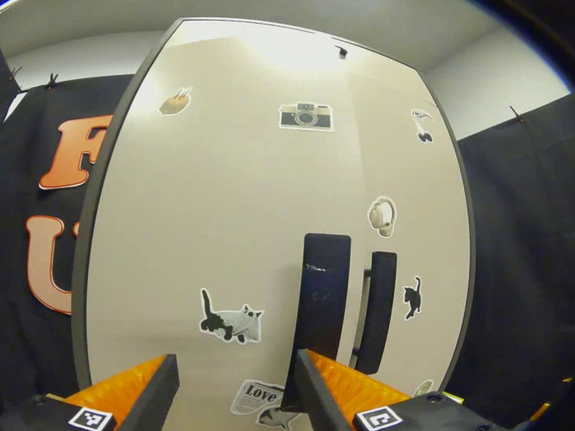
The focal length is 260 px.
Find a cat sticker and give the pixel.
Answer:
(231, 323)

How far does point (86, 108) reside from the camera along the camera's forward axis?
2.013 feet

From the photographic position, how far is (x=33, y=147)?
0.505m

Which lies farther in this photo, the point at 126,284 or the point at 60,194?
the point at 60,194

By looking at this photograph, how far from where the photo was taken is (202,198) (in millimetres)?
226

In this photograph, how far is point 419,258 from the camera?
0.277 metres

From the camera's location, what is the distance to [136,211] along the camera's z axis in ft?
0.693

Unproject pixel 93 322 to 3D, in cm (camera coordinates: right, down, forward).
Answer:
(-18.4, 11.6, 17.1)

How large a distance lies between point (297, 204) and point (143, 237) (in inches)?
5.86

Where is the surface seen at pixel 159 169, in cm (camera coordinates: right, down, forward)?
(-12.5, -5.5, 22.7)

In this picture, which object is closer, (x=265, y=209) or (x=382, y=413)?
(x=382, y=413)

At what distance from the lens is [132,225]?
0.207 m

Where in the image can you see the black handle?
[321,300]

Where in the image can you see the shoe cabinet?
(278, 38)

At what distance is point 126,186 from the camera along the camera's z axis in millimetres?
216

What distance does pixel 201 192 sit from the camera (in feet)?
0.746

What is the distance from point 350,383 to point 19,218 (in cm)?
91.9

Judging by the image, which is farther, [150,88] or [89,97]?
[89,97]

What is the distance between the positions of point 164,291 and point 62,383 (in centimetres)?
85.1

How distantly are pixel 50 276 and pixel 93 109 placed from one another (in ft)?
2.144
